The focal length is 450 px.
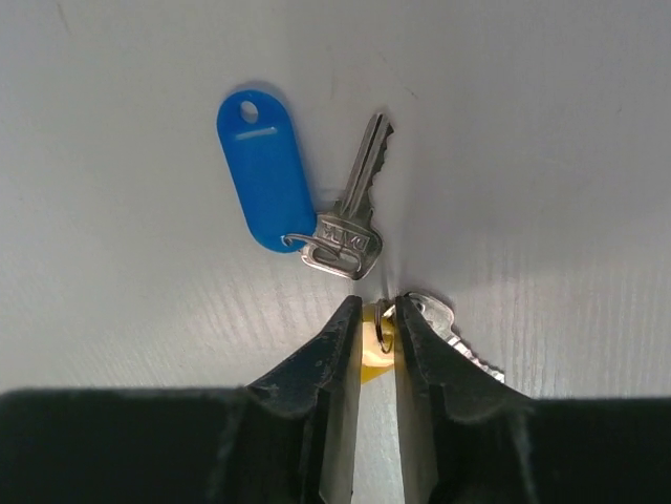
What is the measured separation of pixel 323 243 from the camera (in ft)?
0.47

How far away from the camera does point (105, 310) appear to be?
18.1cm

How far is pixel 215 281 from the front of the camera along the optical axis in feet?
0.54

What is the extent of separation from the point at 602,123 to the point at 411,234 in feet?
0.20

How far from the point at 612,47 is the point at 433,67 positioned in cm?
4.4

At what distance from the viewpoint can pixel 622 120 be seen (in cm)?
11.0

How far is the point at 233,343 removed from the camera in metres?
0.18

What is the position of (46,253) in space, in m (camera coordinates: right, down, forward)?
(-0.103, 0.001, 0.172)

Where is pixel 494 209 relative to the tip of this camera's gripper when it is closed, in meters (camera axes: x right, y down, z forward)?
(0.033, -0.030, -0.020)

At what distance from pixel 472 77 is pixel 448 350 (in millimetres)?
70

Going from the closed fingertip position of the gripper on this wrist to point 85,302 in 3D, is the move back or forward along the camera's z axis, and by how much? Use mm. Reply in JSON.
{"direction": "forward", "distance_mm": 32}

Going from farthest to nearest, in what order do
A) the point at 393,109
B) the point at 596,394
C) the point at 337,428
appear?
1. the point at 596,394
2. the point at 393,109
3. the point at 337,428

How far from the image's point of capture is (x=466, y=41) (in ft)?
0.36

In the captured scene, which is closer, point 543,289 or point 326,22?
point 326,22

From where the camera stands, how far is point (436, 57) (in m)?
0.11

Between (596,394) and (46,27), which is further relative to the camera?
(596,394)

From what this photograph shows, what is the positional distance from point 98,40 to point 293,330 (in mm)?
106

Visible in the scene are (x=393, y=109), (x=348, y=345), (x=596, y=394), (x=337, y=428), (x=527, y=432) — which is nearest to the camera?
(x=527, y=432)

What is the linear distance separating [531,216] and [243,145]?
0.09 meters

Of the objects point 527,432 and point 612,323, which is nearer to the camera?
point 527,432

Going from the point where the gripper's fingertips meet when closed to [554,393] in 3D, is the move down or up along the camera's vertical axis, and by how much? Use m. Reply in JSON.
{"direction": "down", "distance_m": 0.034}

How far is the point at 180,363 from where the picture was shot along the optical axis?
0.19 m

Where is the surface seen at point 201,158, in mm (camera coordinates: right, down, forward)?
(-40, -28, 141)

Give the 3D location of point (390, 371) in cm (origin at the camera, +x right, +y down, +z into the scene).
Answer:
(2.1, 4.4, 16.6)

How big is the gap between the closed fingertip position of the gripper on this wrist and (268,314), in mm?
41

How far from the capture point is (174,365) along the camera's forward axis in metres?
0.19

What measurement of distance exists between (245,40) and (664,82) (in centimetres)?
10.8
